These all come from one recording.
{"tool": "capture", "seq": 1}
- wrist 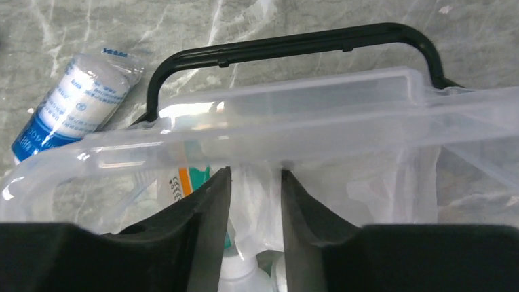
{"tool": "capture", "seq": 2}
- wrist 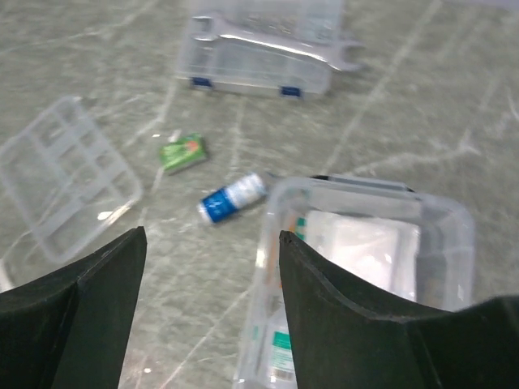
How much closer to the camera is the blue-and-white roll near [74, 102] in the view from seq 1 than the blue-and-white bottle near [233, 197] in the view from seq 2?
252 millimeters.
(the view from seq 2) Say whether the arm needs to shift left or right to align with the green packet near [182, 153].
Left.
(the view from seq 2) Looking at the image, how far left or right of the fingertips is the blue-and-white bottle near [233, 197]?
Right 16 millimeters.
